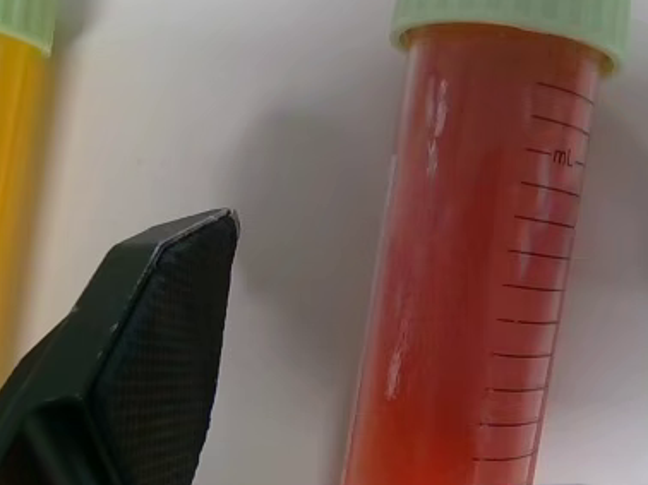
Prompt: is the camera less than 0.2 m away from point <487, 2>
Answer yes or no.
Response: yes

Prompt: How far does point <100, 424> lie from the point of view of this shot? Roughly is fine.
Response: Close to 7 cm.

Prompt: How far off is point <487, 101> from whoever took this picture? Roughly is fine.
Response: That's 9 cm.

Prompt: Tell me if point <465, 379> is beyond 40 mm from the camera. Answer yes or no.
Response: yes

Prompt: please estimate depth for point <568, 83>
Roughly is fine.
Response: Roughly 9 cm from the viewpoint.

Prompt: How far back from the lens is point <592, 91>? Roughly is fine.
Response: Depth: 9 cm.

